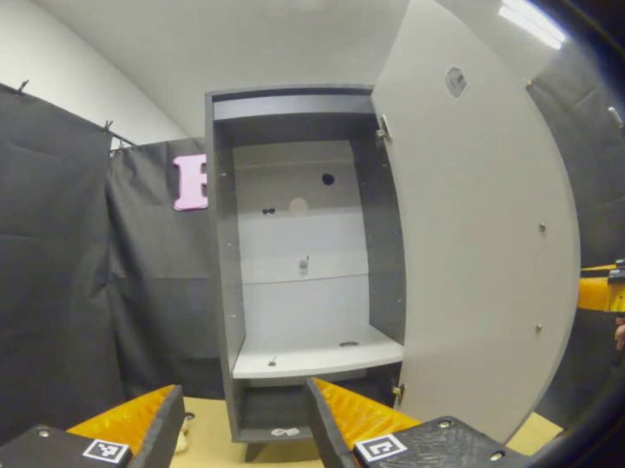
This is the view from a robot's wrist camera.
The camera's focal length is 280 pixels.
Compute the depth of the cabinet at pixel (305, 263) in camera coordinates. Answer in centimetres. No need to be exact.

80

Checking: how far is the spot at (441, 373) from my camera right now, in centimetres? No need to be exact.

37

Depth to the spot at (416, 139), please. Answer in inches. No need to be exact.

18

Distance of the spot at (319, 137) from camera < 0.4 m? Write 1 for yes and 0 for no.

0

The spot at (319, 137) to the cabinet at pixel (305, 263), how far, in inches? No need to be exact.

17

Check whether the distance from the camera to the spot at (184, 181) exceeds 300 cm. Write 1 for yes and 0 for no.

0

